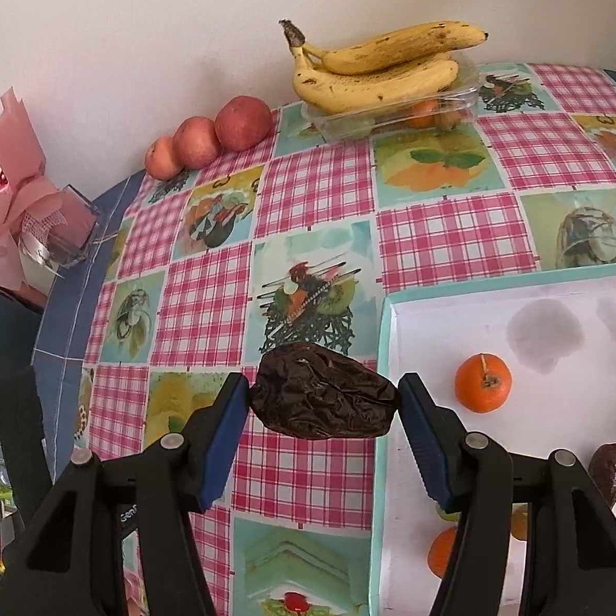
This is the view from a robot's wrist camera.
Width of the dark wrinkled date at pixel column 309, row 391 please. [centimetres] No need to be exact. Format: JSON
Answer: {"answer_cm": 3}
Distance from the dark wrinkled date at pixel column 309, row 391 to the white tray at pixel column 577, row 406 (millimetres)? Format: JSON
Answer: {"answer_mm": 182}
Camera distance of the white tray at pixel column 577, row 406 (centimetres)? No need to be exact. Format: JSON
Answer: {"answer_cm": 15}
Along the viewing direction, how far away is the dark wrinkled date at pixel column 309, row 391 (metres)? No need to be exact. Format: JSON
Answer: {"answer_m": 0.10}
